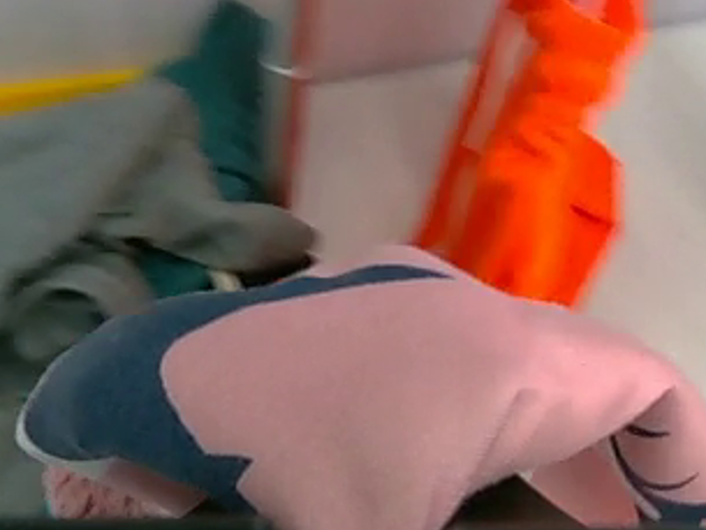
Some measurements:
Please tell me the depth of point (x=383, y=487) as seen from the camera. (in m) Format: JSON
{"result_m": 0.084}
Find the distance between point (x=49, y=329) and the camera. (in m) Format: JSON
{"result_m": 0.509}
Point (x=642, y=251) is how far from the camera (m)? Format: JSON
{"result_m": 0.755}
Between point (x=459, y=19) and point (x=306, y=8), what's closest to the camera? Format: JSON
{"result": "point (x=306, y=8)"}
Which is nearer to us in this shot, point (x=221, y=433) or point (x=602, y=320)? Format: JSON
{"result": "point (x=221, y=433)"}
